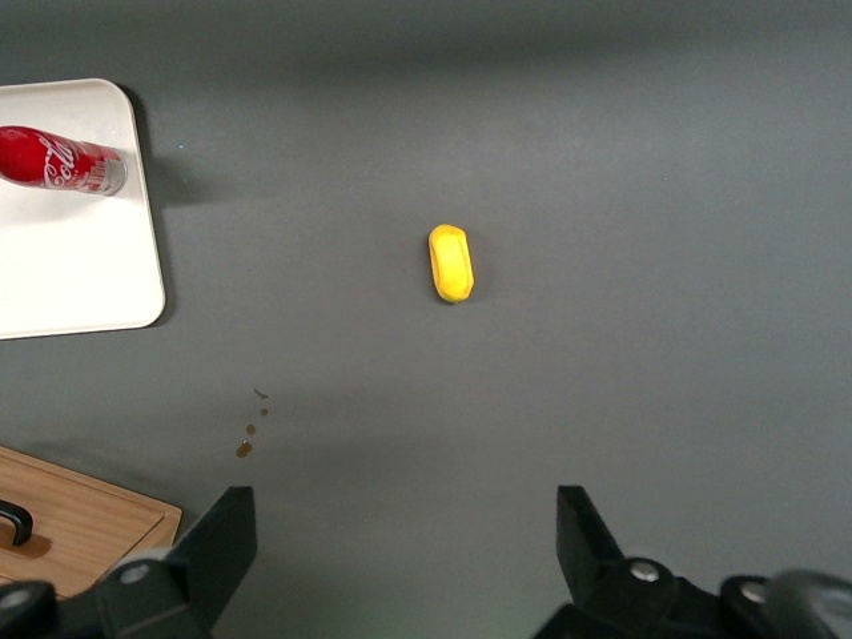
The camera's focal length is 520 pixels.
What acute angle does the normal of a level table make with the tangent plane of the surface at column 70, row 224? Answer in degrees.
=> Around 89 degrees.
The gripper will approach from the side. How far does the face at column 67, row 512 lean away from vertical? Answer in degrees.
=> Around 2 degrees.
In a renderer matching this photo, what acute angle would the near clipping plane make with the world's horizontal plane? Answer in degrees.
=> Around 10 degrees.
